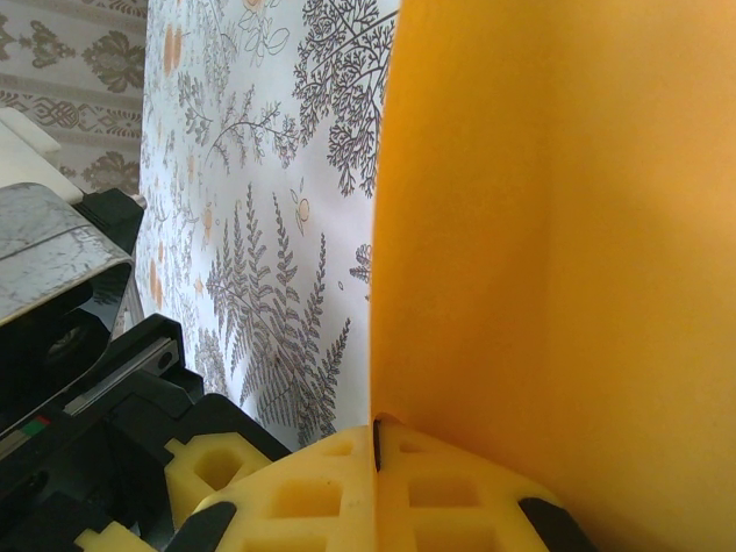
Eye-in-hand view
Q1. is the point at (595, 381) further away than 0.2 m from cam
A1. No

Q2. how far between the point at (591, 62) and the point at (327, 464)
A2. Straight line: 0.072 m.

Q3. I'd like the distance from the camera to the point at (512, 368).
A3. About 0.076 m.

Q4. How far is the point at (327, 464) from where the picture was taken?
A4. Its depth is about 0.073 m.

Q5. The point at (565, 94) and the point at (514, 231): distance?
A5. I get 0.022 m.

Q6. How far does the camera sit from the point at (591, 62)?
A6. Depth: 0.063 m.

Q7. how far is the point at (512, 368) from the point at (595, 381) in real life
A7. It's about 0.015 m.

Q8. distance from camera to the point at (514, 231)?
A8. The depth is 0.075 m.

